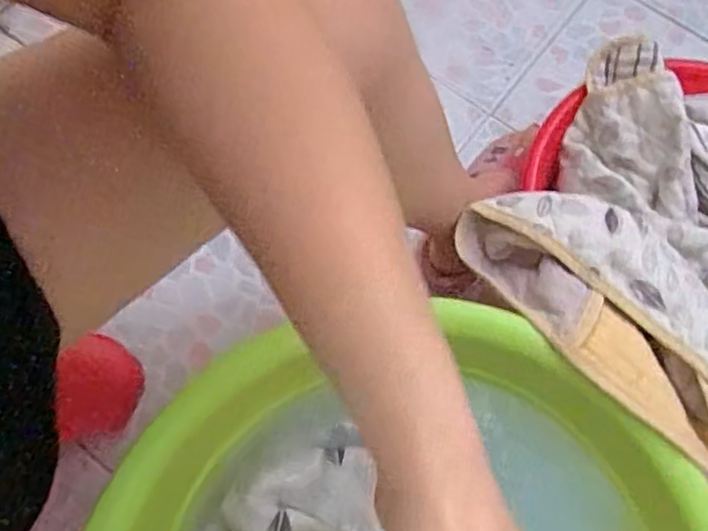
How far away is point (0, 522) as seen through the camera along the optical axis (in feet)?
1.353

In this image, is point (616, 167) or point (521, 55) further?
point (521, 55)

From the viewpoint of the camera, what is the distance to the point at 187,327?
730 mm

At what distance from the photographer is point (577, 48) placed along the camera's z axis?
846 millimetres

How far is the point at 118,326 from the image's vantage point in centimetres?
73.2

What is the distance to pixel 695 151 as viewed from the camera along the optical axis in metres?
0.642

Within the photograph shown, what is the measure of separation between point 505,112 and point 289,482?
53.0 centimetres

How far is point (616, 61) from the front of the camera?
2.107ft

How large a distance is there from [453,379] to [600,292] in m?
0.367

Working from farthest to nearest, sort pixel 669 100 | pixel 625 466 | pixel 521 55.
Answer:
1. pixel 521 55
2. pixel 669 100
3. pixel 625 466

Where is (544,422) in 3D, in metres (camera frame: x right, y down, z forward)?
(0.166, 0.134, 0.548)

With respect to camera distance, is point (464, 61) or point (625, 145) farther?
point (464, 61)

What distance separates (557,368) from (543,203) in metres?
0.151

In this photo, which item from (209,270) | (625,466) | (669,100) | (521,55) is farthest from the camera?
(521,55)

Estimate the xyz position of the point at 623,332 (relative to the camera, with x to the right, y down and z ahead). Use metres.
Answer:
(0.231, 0.056, 0.531)

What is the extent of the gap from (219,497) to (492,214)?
341mm

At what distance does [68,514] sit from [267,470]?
23.4cm

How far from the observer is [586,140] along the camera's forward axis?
66.1 cm

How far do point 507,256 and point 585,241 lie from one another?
0.258 ft

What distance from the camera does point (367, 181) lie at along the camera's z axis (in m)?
0.238

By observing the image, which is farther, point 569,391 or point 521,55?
point 521,55

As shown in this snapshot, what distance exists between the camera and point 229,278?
73.7 cm

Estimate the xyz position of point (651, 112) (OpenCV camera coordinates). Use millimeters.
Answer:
(302, -154, 615)
